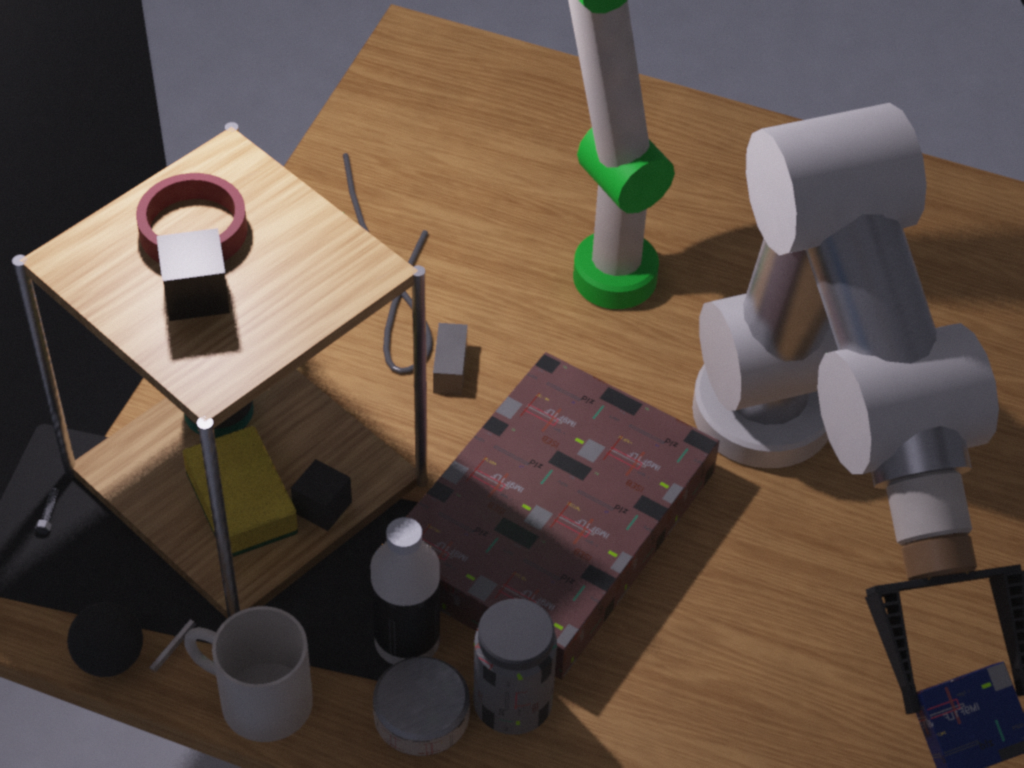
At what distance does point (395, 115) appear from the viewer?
2290 mm

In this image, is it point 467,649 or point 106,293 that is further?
point 467,649

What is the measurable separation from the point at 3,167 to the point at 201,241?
792 mm

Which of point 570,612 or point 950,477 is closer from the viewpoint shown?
point 950,477

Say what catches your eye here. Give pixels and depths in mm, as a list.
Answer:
- bolt [47,513]: 1919 mm
- ball [105,639]: 1774 mm

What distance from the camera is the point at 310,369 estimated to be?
2.05m

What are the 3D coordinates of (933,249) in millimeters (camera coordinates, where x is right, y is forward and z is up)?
(454, 2178, 145)

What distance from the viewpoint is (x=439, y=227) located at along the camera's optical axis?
218.1cm

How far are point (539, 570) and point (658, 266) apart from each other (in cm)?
41.9

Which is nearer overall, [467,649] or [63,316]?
[467,649]

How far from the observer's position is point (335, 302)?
1703mm

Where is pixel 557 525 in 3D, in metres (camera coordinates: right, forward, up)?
(0.042, 1.872, -0.131)

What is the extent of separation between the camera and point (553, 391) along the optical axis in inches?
77.64

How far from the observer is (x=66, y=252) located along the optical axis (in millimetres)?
1731

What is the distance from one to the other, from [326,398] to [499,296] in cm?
23.0

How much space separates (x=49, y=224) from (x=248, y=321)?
93.1 centimetres

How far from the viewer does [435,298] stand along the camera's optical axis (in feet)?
6.94

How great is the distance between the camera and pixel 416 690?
5.832ft
